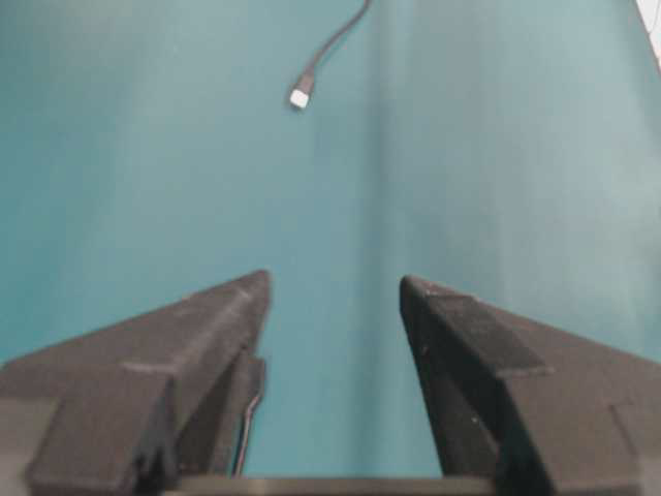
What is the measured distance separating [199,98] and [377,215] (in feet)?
0.53

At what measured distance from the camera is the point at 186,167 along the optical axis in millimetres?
454

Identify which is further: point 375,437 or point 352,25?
point 352,25

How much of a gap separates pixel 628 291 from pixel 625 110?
0.561 feet

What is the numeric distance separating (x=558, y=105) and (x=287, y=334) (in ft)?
0.96

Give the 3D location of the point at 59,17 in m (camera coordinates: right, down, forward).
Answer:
(-0.206, -0.180, 0.519)

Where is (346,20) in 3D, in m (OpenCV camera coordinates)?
(0.023, -0.187, 0.546)

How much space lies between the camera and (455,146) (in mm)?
489

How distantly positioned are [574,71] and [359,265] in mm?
269

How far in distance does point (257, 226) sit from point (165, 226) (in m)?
0.06

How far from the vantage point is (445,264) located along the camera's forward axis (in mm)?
435

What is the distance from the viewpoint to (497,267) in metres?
0.44

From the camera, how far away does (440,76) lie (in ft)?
1.72

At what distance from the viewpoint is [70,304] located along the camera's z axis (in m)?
0.39

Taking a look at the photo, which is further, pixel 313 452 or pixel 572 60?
pixel 572 60

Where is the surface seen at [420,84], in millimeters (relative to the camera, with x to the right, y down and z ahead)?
(80, -126, 518)

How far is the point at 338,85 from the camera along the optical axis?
508 mm

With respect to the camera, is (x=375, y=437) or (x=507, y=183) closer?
(x=375, y=437)

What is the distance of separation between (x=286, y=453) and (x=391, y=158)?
22.3 cm

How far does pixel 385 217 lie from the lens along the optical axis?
17.70 inches

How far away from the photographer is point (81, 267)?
0.41 m
